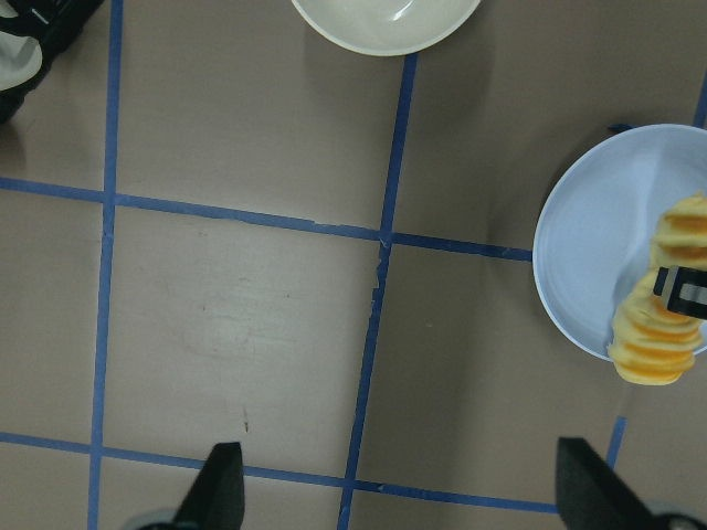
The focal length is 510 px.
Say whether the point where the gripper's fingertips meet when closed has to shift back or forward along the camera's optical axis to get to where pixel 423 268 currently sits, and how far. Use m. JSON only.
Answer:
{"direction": "forward", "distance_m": 0.291}

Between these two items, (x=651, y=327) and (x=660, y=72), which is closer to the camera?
(x=651, y=327)

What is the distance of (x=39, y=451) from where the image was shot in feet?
1.589

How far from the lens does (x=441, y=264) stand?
17.71 inches

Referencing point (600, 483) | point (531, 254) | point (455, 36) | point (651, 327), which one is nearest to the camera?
point (600, 483)

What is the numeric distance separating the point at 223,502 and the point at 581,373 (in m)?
0.420

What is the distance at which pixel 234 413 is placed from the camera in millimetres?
477

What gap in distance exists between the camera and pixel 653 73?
0.419 metres

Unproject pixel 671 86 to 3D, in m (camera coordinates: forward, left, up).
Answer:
(0.421, -0.260, 0.149)

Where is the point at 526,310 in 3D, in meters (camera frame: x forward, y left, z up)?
(0.458, -0.152, -0.039)

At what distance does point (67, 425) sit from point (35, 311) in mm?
112

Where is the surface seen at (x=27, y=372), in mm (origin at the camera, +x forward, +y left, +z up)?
(470, 303, -97)

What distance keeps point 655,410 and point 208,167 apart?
0.461m

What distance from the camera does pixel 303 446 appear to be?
48.3 cm

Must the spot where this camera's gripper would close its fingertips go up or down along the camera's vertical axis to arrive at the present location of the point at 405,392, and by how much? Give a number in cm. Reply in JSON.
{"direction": "down", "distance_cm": 5.8}

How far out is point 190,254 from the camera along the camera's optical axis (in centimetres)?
44.9

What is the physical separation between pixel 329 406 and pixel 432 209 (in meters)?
0.204

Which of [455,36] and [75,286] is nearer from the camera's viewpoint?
[455,36]

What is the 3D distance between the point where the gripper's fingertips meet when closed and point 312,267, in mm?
301

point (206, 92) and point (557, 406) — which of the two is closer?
point (206, 92)

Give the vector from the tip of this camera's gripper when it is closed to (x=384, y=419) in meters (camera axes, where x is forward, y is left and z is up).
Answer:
(0.317, -0.014, -0.084)

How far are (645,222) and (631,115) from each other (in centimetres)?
9.1

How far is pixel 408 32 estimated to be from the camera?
394 mm

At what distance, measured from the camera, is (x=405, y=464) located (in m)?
0.486

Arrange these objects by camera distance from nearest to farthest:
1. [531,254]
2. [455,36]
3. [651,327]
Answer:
[651,327]
[455,36]
[531,254]

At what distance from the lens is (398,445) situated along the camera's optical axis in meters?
0.482

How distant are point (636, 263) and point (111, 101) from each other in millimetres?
469
